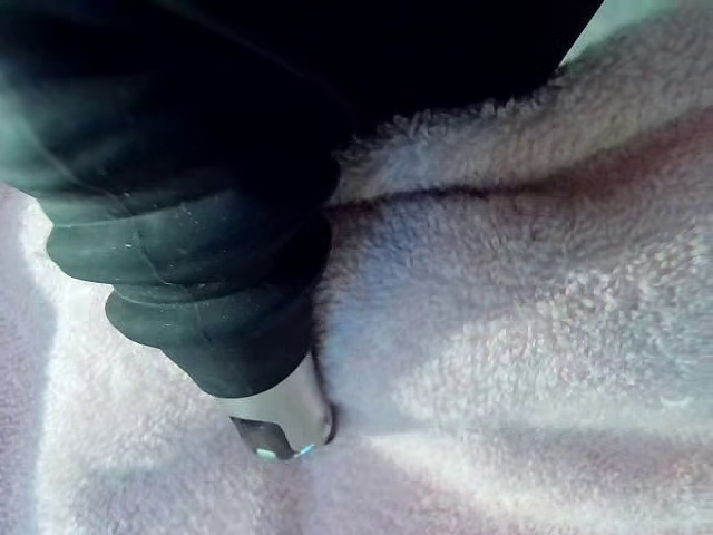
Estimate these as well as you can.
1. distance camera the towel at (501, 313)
about 67mm
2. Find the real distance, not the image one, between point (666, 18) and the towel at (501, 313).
about 70mm
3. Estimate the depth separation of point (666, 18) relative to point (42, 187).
about 20mm
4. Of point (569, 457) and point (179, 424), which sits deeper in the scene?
point (179, 424)
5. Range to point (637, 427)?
about 70mm
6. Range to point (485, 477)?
about 83mm
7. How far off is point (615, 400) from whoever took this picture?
about 68mm
